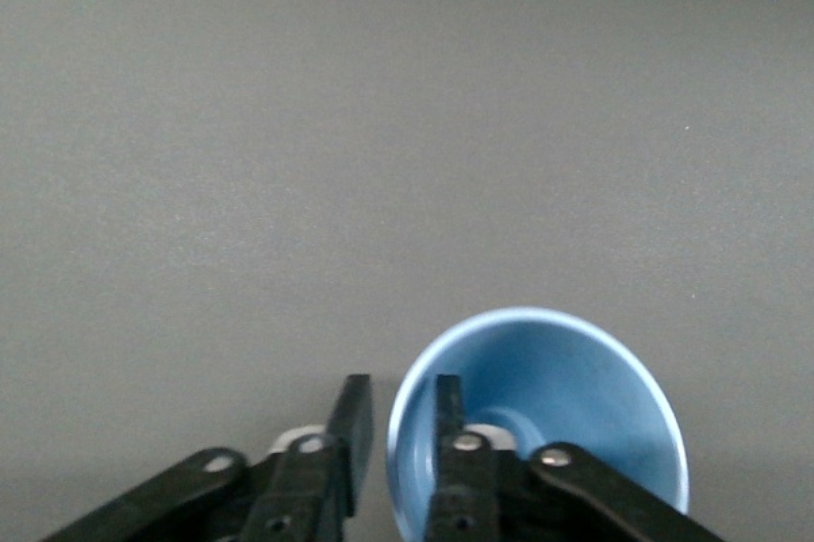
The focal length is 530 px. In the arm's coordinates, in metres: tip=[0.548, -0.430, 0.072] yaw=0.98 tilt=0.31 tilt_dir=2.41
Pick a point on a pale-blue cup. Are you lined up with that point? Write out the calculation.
Pale-blue cup: at (548, 379)
Spot straight below the gripper: (404, 425)
Error right in the image ≈ 0.053 m
Error up in the image ≈ 0.012 m
Image right, in the arm's axes = (cos(yaw), sin(yaw)) = (cos(0.98), sin(0.98)) = (0.557, 0.830)
Image up, in the arm's axes = (-sin(yaw), cos(yaw)) = (-0.830, 0.557)
Move = error right × image right + error up × image up = 0.053 × (0.557, 0.830) + 0.012 × (-0.830, 0.557) = (0.020, 0.051) m
New position = tip + move = (0.548, -0.430) + (0.020, 0.051) = (0.568, -0.379) m
Length of the move = √(0.020² + 0.051²) = 0.055 m
Lined up (within 0.02 m)? 0.055 ≥ 0.02, so no
